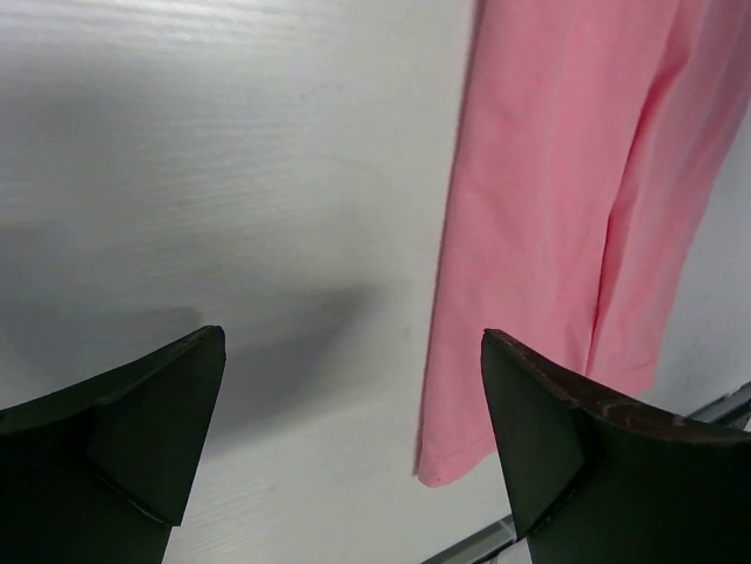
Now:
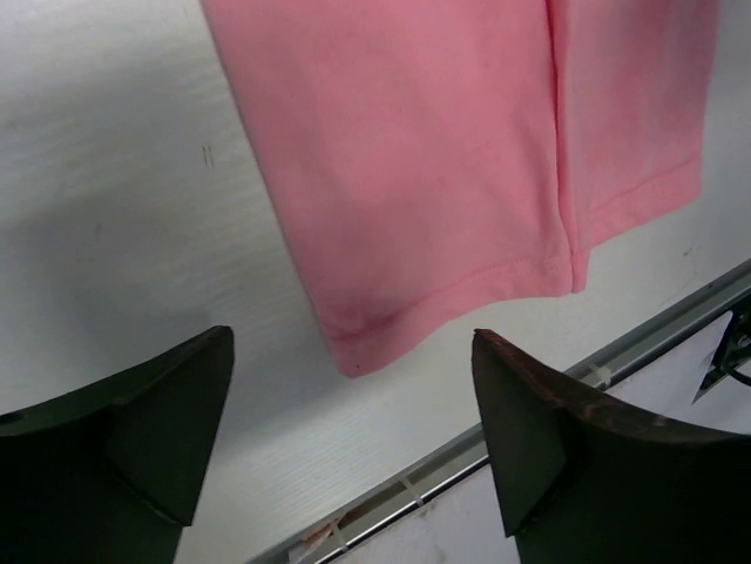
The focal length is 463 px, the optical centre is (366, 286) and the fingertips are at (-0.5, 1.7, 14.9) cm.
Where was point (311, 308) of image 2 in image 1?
[420, 428]
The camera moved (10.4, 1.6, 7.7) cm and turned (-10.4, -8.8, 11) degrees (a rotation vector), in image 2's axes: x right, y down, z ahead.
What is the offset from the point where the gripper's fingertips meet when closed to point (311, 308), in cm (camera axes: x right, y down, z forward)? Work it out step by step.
Same point in image 1: (420, 428)
Lens distortion: small
With the camera's turn undone = (420, 428) rotated by (10.4, 8.8, -11) degrees = (509, 324)
Parallax in x = 509 - 311 = 198 px
Pixels from centre = 509 - 366 = 143 px
Depth = (focal length × move right - pixels from centre × move ahead) / parallax = (463 × 10.4 - 143 × 7.7) / 198 = (4815.2 - 1101.1) / 198 = 3714.1 / 198 = 18.8 cm
Right of the camera = (x - centre x) × depth / focal length = (311 - 366) × 18.8 / 463 = -2.2 cm
Down from the camera = (y - centre y) × depth / focal length = (308 - 286) × 18.8 / 463 = 0.9 cm
From the fingertips = (right, down, depth) - fingertips = (-2.2, 0.9, 18.8) - (-0.5, 1.7, 14.9) = (-1.7, -0.8, 3.9) cm
Between the fingers? no
